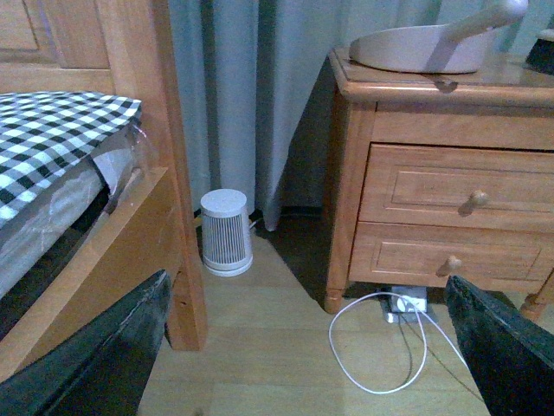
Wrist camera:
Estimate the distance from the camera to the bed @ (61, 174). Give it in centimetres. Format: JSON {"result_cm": 28.7}
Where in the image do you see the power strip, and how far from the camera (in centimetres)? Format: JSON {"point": [408, 305], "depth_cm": 79.3}
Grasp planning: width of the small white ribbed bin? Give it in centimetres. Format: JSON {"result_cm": 12.3}
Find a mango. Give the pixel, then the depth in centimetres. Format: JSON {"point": null, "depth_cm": null}
